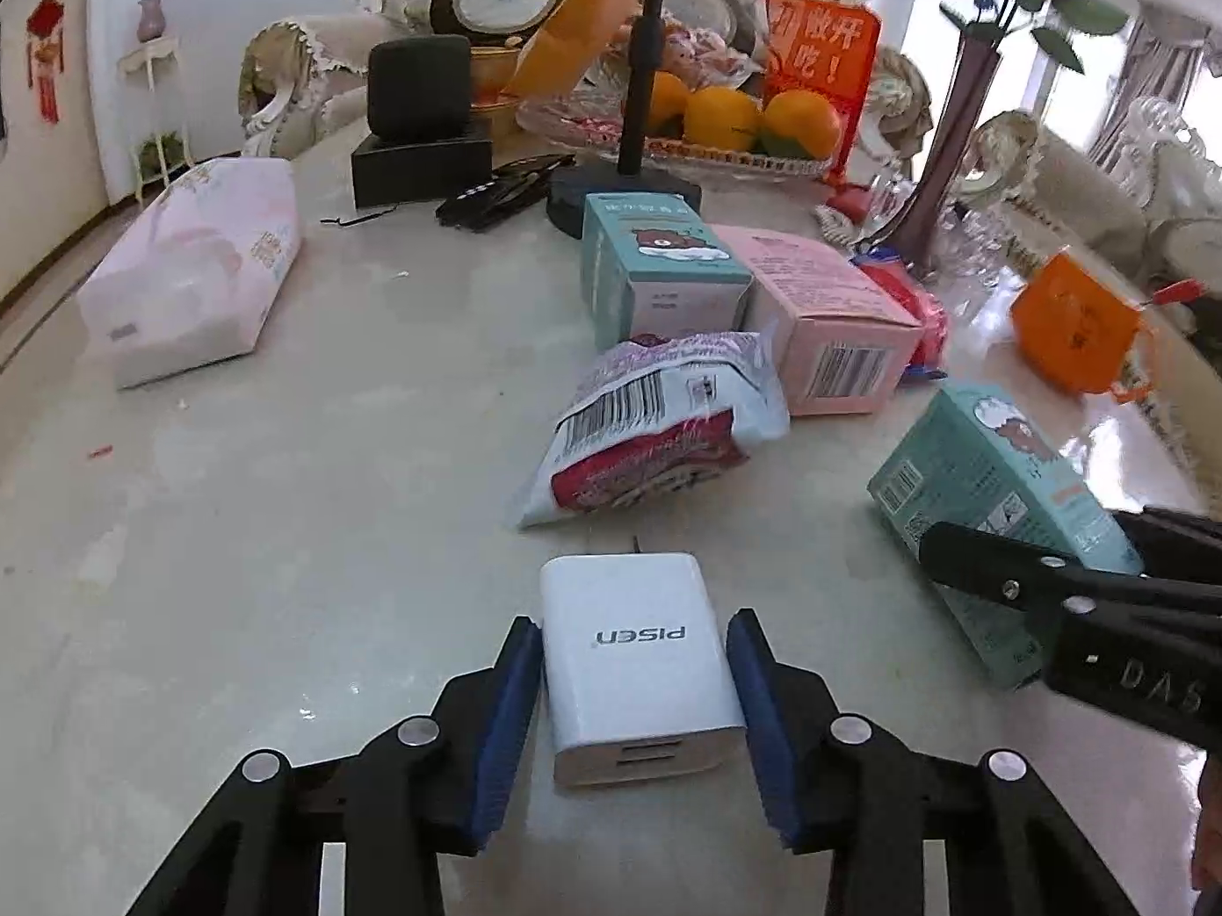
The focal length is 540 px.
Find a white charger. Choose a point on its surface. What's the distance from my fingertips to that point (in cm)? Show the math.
Where the fingertips would meet: at (631, 641), depth ≈ 13.1 cm
White charger: at (640, 686), depth ≈ 9.6 cm
Ahead = object depth − fingertip depth = 9.6 − 13.1 = -3.5 cm
Right of the fingertips ≈ 0.2 cm
Down from the fingertips ≈ -0.1 cm
Straight-line distance = √(ahead² + right² + down²) = √((-3.5)² + 0.2² + (-0.1)²) = 3.5 cm
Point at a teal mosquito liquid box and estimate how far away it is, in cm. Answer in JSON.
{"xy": [972, 465], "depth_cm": 12.4}
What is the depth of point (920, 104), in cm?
88.6
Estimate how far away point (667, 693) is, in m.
0.095
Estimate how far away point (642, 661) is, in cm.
10.0
